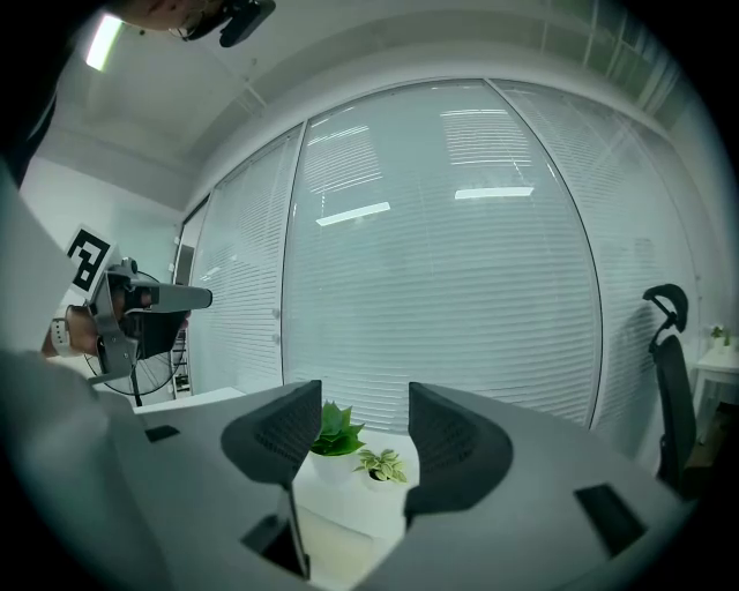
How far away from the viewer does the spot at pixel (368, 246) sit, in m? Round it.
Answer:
0.52 meters
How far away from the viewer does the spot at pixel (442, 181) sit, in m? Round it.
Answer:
0.47 meters
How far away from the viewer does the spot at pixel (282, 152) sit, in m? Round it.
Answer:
0.78 meters
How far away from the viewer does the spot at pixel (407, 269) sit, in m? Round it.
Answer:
0.47 meters
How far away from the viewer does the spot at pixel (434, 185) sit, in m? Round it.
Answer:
0.47 meters
